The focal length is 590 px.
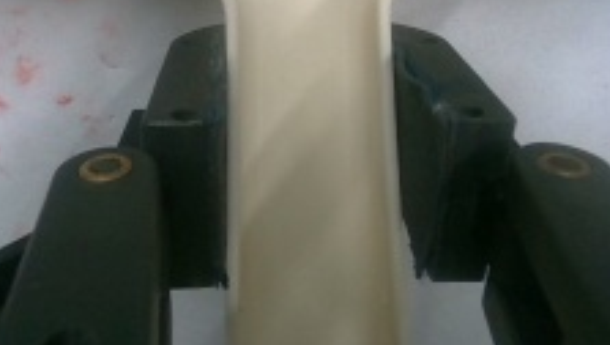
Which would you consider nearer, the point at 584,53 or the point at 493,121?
the point at 493,121

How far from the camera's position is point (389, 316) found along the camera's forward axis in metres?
0.10

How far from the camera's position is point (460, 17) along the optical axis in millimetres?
108

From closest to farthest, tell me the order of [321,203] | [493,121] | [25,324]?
[25,324] < [493,121] < [321,203]

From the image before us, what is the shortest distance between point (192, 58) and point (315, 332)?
50 millimetres

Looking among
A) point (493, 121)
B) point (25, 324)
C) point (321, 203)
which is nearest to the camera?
point (25, 324)

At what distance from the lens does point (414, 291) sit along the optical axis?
10.4 centimetres

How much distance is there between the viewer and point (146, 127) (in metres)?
0.06

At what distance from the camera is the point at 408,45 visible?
3.30 inches

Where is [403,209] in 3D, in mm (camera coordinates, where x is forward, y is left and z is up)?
(83, -13, -5)

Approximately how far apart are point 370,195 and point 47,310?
0.06 metres

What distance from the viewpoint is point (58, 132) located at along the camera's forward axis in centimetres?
10.6

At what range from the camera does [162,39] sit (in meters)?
0.11

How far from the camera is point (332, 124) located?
95mm

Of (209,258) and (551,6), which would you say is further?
(551,6)

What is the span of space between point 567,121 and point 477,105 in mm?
50

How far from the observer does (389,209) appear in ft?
0.30

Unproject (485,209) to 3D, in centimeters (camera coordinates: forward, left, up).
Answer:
(7.0, -2.1, -0.4)

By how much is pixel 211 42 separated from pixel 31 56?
1.75 inches

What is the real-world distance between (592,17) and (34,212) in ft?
0.36

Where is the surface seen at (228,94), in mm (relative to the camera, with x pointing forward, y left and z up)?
(77, 10, 10)
